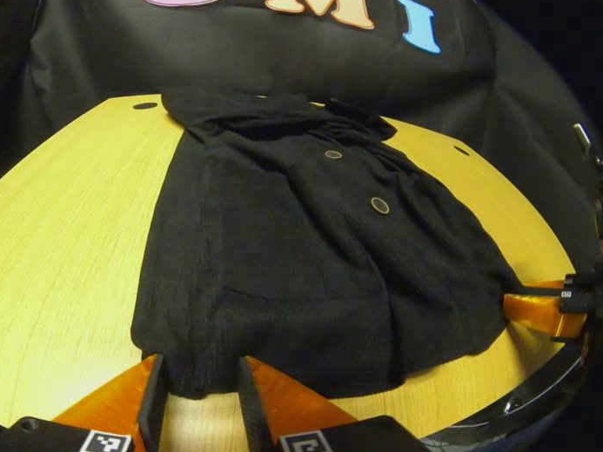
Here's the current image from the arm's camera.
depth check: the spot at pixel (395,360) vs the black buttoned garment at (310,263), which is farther The black buttoned garment at (310,263)
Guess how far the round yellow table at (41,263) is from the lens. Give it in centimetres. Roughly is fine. 12 centimetres
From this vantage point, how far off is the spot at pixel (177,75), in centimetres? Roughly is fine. 61 centimetres
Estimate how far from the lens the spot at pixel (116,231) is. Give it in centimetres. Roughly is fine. 17 centimetres
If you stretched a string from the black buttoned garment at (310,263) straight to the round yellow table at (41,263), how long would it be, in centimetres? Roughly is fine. 19 centimetres
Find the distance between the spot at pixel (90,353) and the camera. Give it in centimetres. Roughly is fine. 10 centimetres
